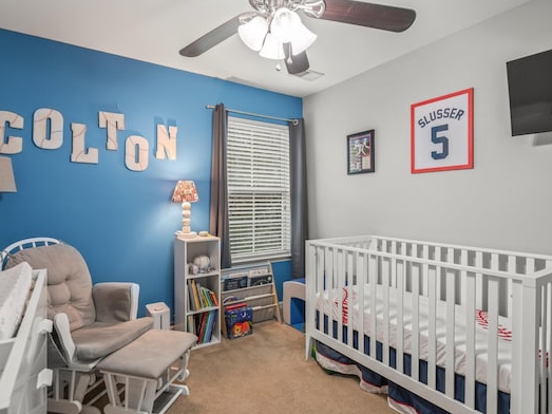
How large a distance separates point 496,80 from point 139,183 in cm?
276

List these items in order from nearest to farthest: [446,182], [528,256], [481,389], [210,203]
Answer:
[481,389], [528,256], [446,182], [210,203]

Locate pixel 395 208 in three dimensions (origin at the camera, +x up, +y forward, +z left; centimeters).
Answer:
(-1, 281, -103)

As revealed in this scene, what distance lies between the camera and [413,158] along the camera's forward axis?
8.73 feet

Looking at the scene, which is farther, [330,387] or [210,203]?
[210,203]

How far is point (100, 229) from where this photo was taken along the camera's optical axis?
2.53 meters

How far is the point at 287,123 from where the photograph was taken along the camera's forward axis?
3629mm

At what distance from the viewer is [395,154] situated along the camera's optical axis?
2.80 metres

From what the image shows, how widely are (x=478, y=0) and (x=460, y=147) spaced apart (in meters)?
0.91

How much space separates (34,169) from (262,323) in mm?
2403

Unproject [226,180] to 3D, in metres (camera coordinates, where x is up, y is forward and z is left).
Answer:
(0.26, 3.07, 0.49)

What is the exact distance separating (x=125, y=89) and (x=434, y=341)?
9.37ft

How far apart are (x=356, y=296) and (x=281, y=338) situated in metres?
0.99

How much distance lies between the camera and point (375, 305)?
79.0 inches

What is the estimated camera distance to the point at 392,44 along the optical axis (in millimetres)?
2496

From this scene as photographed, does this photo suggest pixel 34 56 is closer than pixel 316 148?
Yes

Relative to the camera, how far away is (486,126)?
7.28 ft

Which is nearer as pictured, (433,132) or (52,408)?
(52,408)

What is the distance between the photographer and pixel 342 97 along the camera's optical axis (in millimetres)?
3260

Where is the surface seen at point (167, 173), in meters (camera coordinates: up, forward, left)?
(0.31, 2.85, 1.00)

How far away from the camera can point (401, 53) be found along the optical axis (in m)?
2.65

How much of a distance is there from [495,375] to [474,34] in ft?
6.93

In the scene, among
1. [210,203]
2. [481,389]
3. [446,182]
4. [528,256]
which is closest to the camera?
[481,389]
